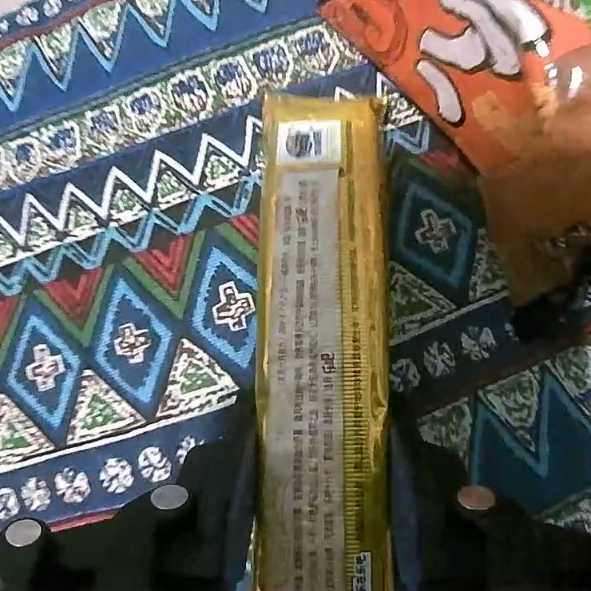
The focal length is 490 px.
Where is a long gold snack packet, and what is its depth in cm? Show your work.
Position in the image: (321, 299)
Edge pixels: (257, 435), (386, 435)
Span in the image = 386 − 257 = 129 px
Actual span ≈ 2.9 cm
Distance = focal length × actual span / span in the image = 490 × 2.9 / 129 = 11.0 cm
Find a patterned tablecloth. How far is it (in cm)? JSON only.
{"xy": [81, 219], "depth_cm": 16.4}
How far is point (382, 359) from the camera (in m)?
0.12
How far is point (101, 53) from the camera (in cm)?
18.0
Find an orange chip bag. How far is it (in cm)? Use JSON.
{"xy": [521, 75], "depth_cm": 11.3}
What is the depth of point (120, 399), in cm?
14.8
